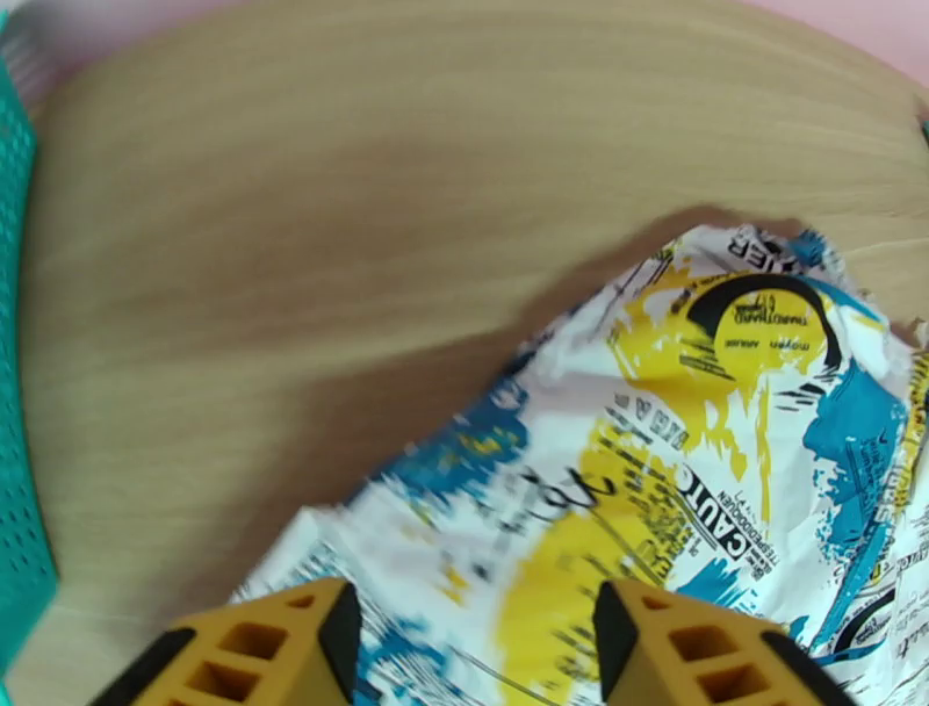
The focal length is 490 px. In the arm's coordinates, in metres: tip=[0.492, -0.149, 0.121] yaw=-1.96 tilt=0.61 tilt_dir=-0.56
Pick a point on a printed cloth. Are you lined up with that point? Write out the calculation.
Printed cloth: at (707, 434)
Spot straight below the gripper: (444, 512)
Error right in the picture: about 0.100 m
Error up in the picture: about 0.031 m
Picture right, in the arm's axes = (cos(yaw), sin(yaw)) = (cos(-1.96), sin(-1.96)) = (-0.379, -0.925)
Picture up, in the arm's axes = (-sin(yaw), cos(yaw)) = (0.925, -0.379)
Move = error right * picture right + error up * picture up = 0.100 * (-0.379, -0.925) + 0.031 * (0.925, -0.379) = (-0.009, -0.104) m
Goal = tip + move = (0.492, -0.149) + (-0.009, -0.104) = (0.483, -0.253) m
Length of the move = sqrt((-0.009)^2 + (-0.104)^2) = 0.104 m
Lined up (within 0.02 m)? 0.104 >= 0.02, so no
